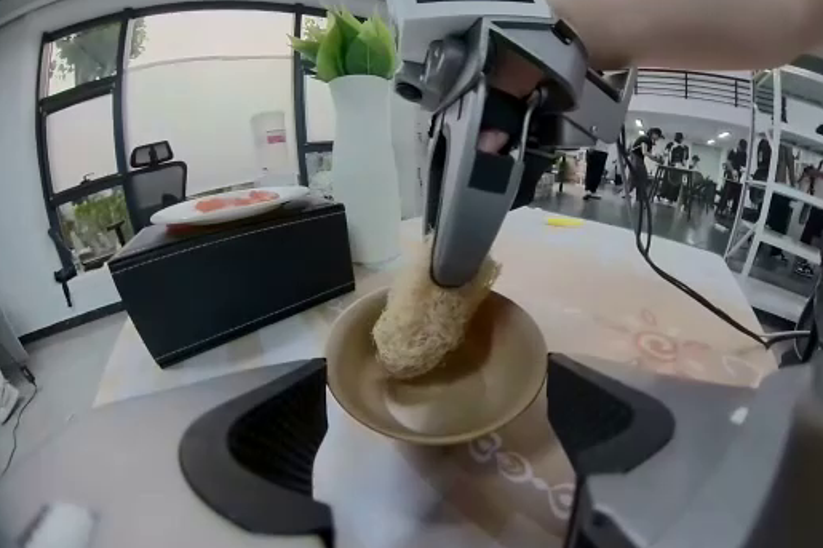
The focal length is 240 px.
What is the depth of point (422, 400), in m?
0.130
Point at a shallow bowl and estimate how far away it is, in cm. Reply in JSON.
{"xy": [478, 389], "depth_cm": 13.5}
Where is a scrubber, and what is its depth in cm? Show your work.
Pixel: (413, 317)
Endpoints: (389, 293), (467, 330)
Size in pixels = √((467 − 389)² + (330 − 293)²) = 86 px
Real size ≈ 5.4 cm
Depth = focal length × real size ÷ size in pixels = 240 × 5.4 ÷ 86 = 15.1 cm
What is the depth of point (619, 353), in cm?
15.9
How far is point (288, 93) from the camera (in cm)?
195.9
